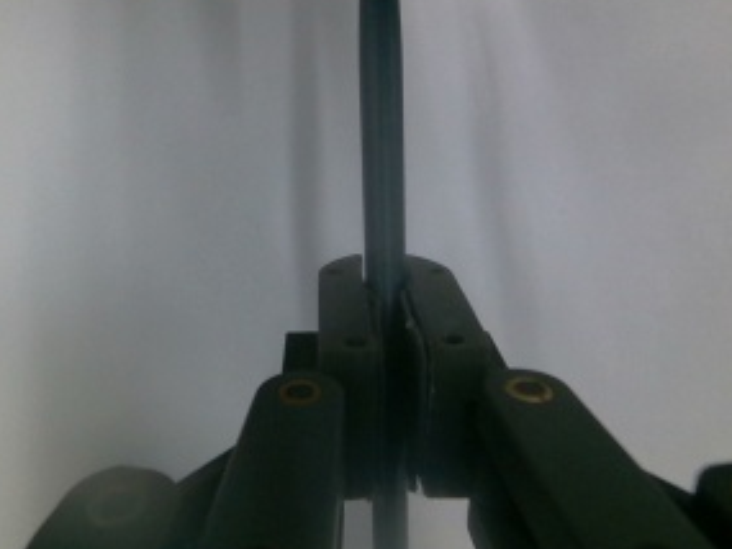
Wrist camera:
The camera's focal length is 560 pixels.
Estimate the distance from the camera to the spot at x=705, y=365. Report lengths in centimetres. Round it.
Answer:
15 cm
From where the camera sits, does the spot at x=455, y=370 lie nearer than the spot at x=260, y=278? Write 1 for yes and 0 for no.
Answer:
1
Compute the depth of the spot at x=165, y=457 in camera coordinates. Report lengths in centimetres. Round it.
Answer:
14 cm
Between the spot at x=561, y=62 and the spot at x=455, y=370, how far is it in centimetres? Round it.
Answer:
13 cm
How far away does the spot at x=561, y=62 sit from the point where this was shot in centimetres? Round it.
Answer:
17 cm
